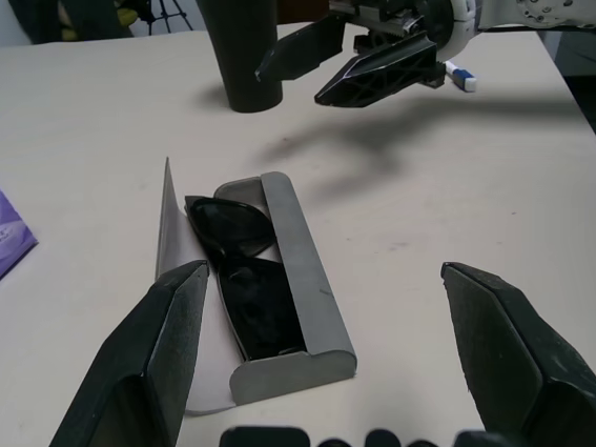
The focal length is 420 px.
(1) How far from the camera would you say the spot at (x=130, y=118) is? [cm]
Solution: About 47.4 centimetres
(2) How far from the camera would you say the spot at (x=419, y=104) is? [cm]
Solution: About 40.0 centimetres
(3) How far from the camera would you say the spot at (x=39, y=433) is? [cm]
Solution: About 18.5 centimetres
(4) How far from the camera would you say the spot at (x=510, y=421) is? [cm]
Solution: About 8.0 centimetres
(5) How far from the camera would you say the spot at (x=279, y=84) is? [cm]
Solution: About 44.0 centimetres
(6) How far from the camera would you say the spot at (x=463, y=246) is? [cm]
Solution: About 24.6 centimetres
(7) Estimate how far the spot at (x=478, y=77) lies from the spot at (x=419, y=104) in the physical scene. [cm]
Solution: About 8.7 centimetres
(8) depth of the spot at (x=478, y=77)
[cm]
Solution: About 43.3 centimetres
